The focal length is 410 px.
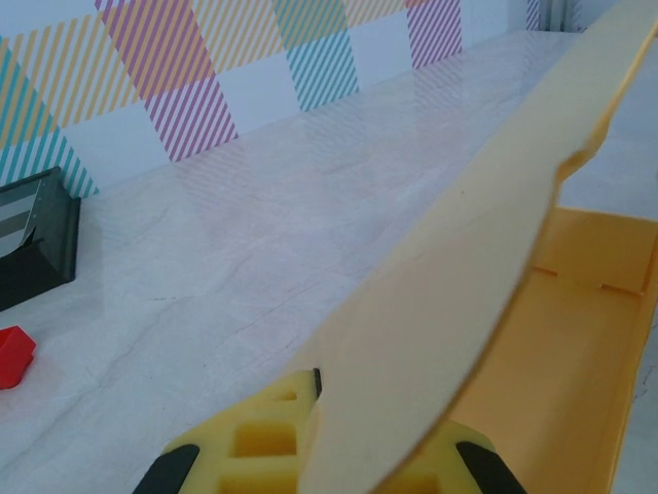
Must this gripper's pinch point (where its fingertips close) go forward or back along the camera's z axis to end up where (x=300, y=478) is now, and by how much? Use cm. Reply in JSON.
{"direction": "back", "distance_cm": 3.8}

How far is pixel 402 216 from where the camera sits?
0.957 ft

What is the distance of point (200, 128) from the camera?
1.582ft

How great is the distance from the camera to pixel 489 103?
0.42 m

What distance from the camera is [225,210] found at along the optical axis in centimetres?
36.0

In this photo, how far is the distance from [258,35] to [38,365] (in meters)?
0.40

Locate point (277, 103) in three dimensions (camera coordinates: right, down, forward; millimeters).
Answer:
(-58, -182, 506)

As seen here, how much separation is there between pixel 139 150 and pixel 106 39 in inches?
4.55

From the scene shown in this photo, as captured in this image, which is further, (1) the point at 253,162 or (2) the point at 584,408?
(1) the point at 253,162

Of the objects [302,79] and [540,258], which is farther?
[302,79]

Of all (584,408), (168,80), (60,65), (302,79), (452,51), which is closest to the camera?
(584,408)

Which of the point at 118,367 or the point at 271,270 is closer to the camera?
the point at 118,367

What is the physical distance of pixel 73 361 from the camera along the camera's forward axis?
0.813 feet

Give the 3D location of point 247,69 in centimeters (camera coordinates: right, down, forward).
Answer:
(-8.9, -21.1, 47.4)

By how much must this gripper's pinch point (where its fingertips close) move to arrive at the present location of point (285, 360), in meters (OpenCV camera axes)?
(-0.021, 0.024, 0.119)

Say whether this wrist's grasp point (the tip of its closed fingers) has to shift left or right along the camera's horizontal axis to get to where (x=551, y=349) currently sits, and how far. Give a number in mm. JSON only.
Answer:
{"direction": "right", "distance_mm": 101}

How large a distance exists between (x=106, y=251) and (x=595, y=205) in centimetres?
37.6

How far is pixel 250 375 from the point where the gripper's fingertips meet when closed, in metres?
0.13

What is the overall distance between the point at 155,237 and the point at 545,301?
300mm

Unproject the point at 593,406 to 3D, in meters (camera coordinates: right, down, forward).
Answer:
(0.106, 0.062, 0.157)

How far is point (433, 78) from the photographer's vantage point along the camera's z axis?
0.52 metres

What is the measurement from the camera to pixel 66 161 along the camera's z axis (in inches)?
17.28

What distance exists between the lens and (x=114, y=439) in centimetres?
19.6

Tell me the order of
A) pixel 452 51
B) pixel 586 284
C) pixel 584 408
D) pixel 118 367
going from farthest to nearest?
pixel 452 51 → pixel 118 367 → pixel 586 284 → pixel 584 408

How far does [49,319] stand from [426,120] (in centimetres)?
37.7

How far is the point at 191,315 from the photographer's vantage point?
10.13 inches

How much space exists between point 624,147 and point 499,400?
243 mm
